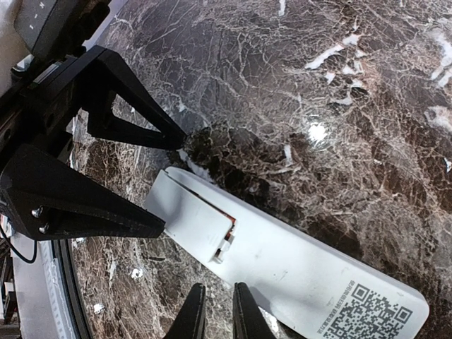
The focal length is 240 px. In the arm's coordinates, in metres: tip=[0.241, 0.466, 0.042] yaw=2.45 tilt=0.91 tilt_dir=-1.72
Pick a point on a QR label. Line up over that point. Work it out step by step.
QR label: at (368, 317)
Spot straight below the gripper: (220, 292)
Error right in the image ≈ 0.060 m
Error up in the image ≈ -0.010 m
Image right, in the arm's axes = (cos(yaw), sin(yaw)) = (cos(2.45), sin(2.45)) = (-0.770, 0.638)
Image up, in the arm's axes = (-sin(yaw), cos(yaw)) = (-0.638, -0.770)
Move = error right × image right + error up × image up = 0.060 × (-0.770, 0.638) + (-0.010) × (-0.638, -0.770) = (-0.040, 0.046) m
Goal = tip + move = (0.241, 0.466) + (-0.040, 0.046) = (0.201, 0.512) m
Length of the move = √((-0.040)² + 0.046²) = 0.061 m
Lined up already (within 0.02 m)? 0.061 ≥ 0.02, so no
